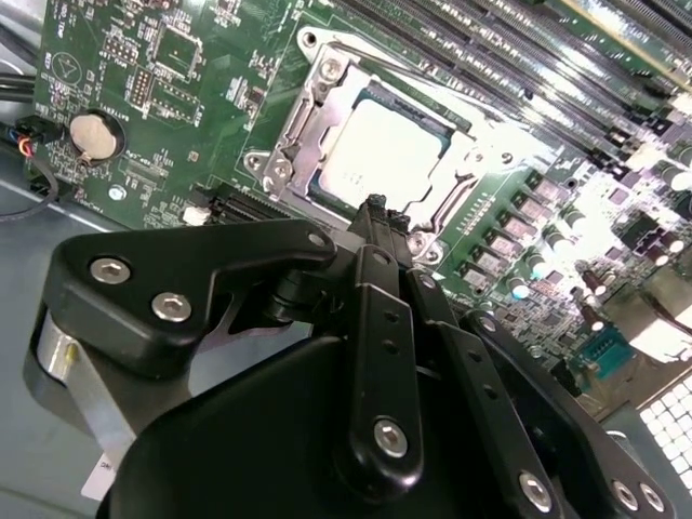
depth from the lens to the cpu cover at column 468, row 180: 183 mm
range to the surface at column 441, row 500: 65 mm
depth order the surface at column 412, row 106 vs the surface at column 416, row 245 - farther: The surface at column 416, row 245
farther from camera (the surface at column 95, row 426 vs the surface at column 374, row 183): The surface at column 374, row 183
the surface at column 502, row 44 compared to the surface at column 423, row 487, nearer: The surface at column 423, row 487
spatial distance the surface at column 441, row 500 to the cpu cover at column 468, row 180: 143 mm
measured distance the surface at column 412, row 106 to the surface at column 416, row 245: 63 mm
